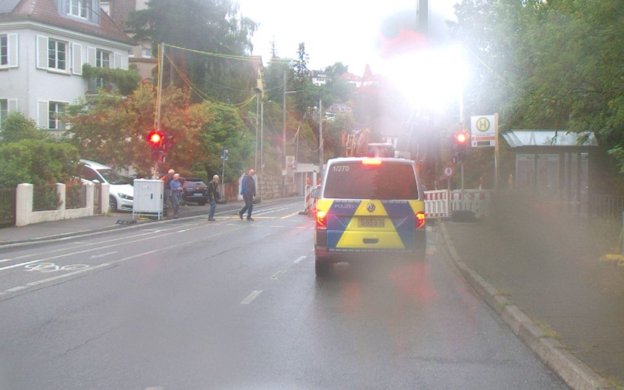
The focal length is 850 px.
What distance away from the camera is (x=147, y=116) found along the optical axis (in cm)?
3597

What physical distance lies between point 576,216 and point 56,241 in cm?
1334

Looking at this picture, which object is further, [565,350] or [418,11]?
[418,11]

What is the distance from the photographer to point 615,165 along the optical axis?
2887 cm

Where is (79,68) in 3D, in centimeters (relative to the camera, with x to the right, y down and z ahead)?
(-1223, -634, 4506)

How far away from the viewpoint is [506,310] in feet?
32.8

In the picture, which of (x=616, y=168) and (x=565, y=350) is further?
(x=616, y=168)

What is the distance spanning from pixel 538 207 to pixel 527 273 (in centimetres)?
1287

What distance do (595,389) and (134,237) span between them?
16.2 metres

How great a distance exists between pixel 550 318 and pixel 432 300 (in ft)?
10.2

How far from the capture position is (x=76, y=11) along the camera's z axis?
48254 millimetres

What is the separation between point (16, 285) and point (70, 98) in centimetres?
3459

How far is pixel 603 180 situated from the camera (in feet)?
94.1

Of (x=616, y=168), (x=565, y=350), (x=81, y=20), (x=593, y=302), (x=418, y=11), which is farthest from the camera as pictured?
(x=418, y=11)

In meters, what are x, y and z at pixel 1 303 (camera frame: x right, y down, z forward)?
(-3.57, 1.19, 9.88)

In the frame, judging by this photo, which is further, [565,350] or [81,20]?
[81,20]

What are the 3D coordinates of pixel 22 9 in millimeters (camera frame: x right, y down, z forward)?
(-14137, -8643, 41823)

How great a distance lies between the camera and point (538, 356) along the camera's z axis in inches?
301

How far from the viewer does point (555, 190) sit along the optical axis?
83.6 feet

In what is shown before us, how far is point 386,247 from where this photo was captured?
44.3 feet

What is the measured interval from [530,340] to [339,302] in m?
3.25

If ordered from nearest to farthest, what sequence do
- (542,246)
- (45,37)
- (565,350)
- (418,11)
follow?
(565,350), (542,246), (45,37), (418,11)

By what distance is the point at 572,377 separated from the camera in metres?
6.75
